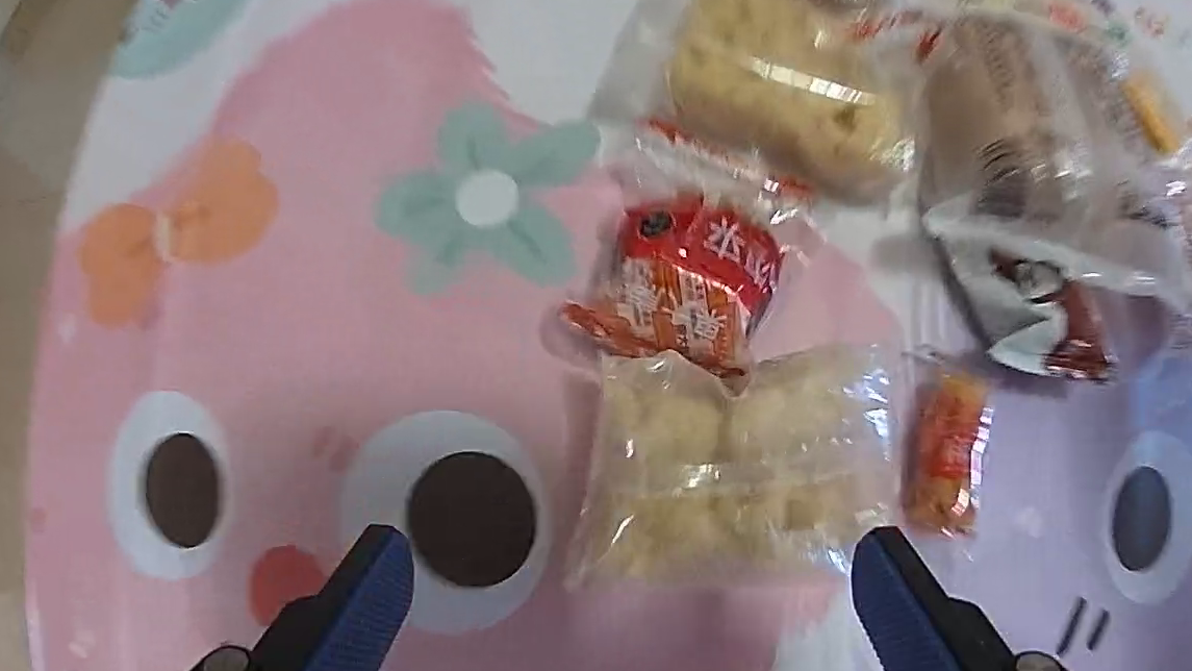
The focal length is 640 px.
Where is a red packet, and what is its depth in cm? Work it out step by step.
Pixel: (692, 286)
Endpoints: (610, 256), (764, 314)
Apparent span = √((764 - 610)² + (314 - 256)²) = 165 px
Real span ≈ 4.5 cm
Depth = focal length · real span / apparent span = 640 · 4.5 / 165 = 17.5 cm
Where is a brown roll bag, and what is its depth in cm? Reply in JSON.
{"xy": [1015, 119], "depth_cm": 16.1}
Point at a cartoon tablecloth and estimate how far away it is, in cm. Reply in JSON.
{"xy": [234, 306], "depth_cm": 20.0}
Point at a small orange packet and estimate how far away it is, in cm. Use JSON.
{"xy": [947, 457], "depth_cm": 17.2}
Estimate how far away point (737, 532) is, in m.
0.16
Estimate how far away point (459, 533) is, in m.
0.18
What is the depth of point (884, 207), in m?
0.20
